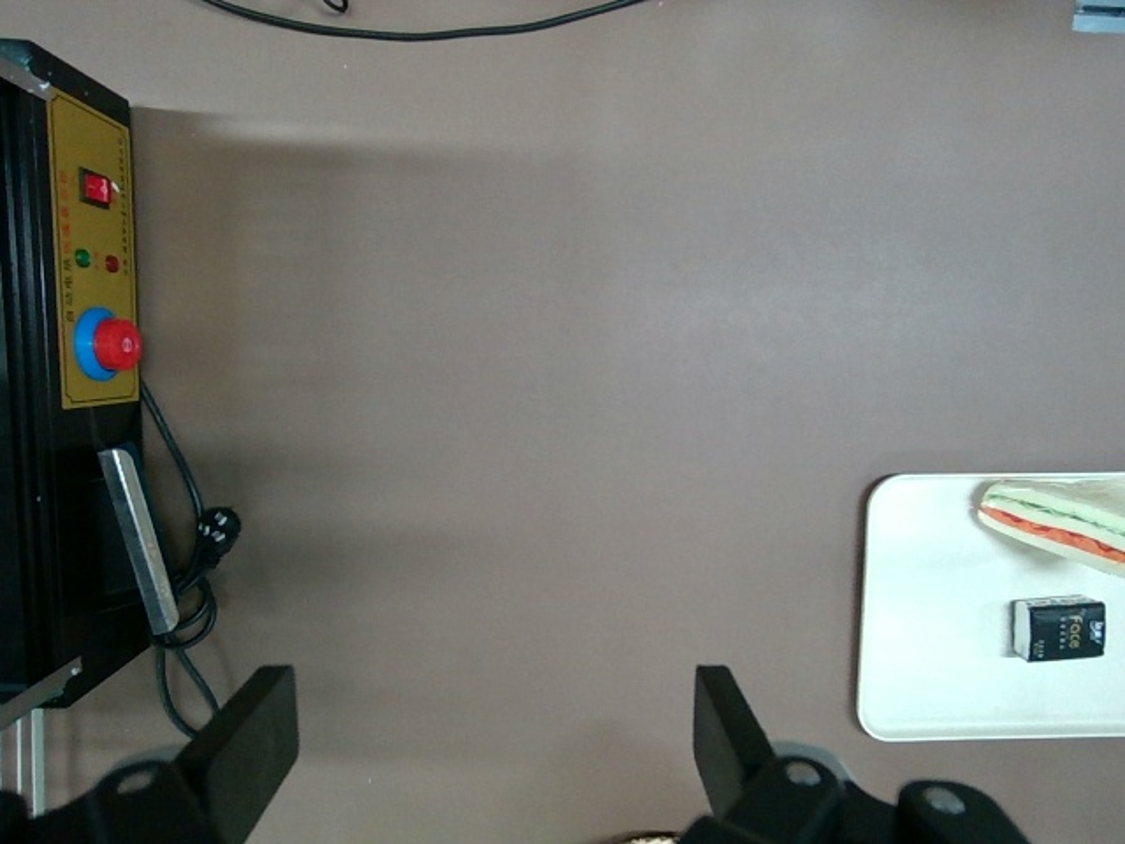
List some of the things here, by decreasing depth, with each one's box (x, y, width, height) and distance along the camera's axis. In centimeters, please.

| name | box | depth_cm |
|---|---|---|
| white tray | [858, 475, 267, 267] | 63.5 |
| small black box | [1012, 596, 94, 65] | 59.6 |
| sandwich | [977, 477, 148, 100] | 52.6 |
| black control box | [0, 40, 148, 665] | 47.9 |

